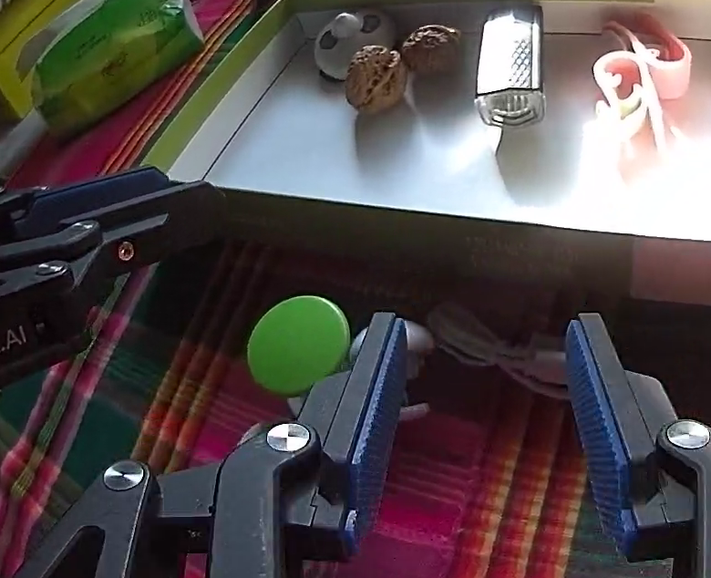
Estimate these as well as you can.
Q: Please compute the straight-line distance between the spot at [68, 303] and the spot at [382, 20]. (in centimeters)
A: 22.2 cm
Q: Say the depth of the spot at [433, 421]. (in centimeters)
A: 16.7 cm
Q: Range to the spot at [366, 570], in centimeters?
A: 15.0 cm
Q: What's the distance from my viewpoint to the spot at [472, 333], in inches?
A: 6.8 in
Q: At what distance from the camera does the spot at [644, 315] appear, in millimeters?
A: 156 mm
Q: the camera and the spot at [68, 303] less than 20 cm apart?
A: Yep
